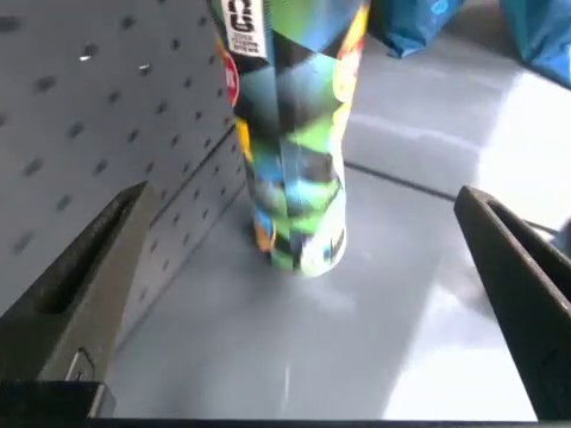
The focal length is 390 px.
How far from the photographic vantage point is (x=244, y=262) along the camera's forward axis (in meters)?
0.290

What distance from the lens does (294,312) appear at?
26.5 cm

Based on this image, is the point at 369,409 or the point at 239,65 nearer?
the point at 239,65

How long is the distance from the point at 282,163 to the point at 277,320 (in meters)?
0.121

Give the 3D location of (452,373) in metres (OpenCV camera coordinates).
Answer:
(0.101, 0.097, 0.239)

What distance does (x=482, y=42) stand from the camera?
1.493ft

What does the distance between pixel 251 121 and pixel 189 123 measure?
85mm

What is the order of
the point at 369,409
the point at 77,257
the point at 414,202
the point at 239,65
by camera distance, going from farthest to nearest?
1. the point at 414,202
2. the point at 369,409
3. the point at 239,65
4. the point at 77,257

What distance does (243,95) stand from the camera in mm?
164

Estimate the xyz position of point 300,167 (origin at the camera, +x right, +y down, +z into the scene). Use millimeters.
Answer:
(7, -22, 188)

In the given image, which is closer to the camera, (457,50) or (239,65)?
(239,65)

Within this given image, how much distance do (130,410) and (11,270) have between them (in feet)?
0.384

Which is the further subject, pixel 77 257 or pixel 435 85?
pixel 435 85

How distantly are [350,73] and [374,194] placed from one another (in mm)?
177

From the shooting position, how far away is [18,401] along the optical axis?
59mm

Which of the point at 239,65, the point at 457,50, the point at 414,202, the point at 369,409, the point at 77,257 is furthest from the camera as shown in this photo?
the point at 457,50

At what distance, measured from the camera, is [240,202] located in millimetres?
322

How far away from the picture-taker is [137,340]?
0.843 feet

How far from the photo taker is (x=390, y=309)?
0.265 meters

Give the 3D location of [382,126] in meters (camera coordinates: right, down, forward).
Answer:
(0.093, -0.084, 0.380)

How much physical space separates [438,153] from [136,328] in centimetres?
28.7

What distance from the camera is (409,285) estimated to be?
0.275m

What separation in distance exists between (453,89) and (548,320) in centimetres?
37.4
